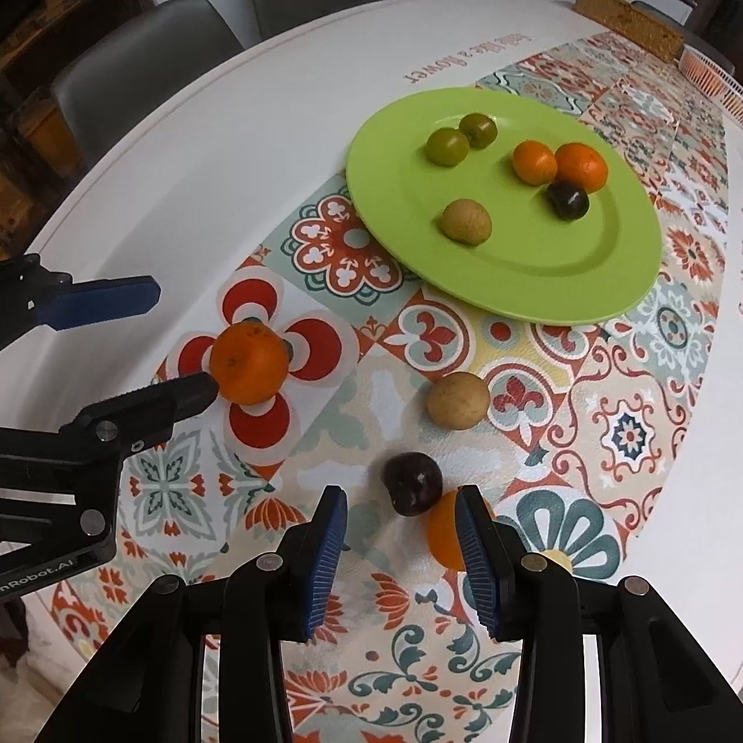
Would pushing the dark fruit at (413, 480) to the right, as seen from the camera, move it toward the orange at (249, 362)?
no
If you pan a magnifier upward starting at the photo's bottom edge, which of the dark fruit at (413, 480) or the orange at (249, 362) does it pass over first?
the dark fruit
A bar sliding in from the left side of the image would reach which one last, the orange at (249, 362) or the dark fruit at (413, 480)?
the dark fruit
